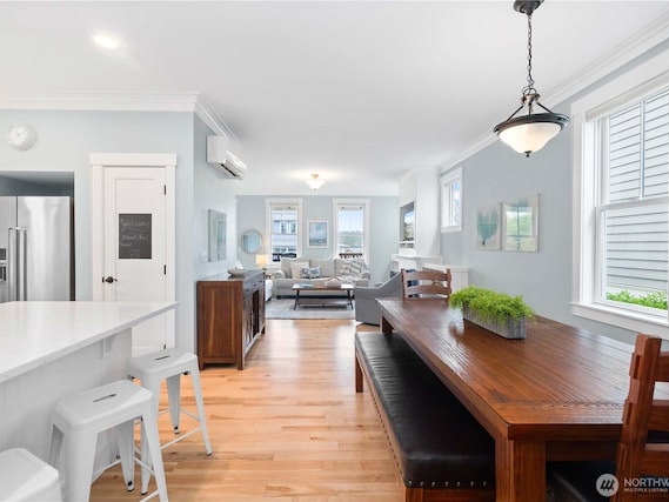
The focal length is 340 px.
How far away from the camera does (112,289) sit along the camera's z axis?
3.21 meters

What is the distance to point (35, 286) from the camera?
3.20 meters

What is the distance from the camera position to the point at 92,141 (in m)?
3.22

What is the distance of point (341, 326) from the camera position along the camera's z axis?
17.1 ft

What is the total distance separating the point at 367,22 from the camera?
2.14 m

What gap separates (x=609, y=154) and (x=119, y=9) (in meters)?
3.64

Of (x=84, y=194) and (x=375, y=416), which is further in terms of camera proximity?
(x=84, y=194)

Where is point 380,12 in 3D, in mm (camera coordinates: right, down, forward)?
(276, -1443, 2042)

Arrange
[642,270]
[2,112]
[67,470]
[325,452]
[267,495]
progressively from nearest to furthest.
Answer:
[67,470]
[267,495]
[325,452]
[642,270]
[2,112]

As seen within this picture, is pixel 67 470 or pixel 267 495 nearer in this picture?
pixel 67 470

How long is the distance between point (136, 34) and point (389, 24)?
1683mm

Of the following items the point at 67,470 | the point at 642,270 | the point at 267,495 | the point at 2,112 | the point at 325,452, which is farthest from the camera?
the point at 2,112

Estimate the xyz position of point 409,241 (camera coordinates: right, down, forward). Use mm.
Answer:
(1522, -188, 6860)

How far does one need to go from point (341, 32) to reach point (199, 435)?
2841 mm

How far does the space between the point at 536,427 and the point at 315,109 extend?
10.9 feet

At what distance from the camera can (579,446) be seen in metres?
1.00

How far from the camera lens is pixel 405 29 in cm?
222

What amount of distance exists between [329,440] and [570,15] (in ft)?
10.1

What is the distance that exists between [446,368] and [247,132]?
3.79 meters

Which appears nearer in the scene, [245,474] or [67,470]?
[67,470]

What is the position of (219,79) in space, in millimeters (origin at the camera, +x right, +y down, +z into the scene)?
(-987, -1466, 2858)

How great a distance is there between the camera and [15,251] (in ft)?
10.3

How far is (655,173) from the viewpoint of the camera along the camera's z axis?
2.37 m
